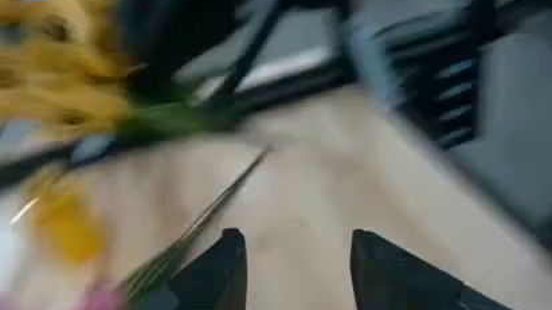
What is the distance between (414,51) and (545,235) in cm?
42.2

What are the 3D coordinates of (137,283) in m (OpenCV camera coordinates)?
(-0.138, 0.129, 0.423)

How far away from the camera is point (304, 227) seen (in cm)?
45.3

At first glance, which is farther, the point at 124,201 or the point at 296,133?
the point at 296,133

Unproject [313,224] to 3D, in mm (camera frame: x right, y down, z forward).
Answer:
(39, 73, 454)

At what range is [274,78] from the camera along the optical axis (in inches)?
29.36

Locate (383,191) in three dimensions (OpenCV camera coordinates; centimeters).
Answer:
(11.6, 4.0, 47.7)

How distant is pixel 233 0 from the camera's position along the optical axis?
23.6cm

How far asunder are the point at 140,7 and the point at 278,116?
0.458 m

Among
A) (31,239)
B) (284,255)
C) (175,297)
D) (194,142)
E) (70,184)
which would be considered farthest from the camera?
(194,142)

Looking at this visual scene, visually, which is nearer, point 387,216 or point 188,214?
point 387,216

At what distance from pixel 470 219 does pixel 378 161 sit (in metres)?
0.134

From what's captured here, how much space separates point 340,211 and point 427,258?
4.12 inches

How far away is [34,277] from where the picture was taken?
46.8cm

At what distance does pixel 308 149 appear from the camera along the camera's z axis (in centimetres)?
57.5

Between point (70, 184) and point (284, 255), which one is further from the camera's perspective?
point (70, 184)

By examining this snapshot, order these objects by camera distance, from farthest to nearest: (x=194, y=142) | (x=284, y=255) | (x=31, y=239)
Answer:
(x=194, y=142) > (x=31, y=239) > (x=284, y=255)

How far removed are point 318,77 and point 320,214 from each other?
0.320 m

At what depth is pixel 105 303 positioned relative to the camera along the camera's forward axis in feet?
1.364

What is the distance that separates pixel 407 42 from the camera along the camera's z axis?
2.435 ft

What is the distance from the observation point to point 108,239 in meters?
0.499

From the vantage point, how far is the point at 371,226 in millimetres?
436

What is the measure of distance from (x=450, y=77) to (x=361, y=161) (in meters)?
0.310
